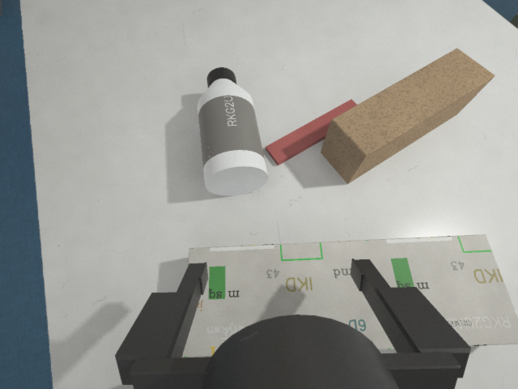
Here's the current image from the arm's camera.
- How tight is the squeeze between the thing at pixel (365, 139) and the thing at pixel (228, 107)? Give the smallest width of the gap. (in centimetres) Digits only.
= 6.0
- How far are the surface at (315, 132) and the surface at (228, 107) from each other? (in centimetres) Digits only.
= 9.6
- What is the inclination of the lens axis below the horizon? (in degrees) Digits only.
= 67
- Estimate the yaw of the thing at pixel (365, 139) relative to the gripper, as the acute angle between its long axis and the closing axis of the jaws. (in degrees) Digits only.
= 31
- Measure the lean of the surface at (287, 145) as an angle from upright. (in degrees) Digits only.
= 90
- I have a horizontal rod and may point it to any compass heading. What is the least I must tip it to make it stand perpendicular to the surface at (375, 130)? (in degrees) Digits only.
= 90
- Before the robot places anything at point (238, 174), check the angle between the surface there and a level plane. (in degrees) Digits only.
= 90
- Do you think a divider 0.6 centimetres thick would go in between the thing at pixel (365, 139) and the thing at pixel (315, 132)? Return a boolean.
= true
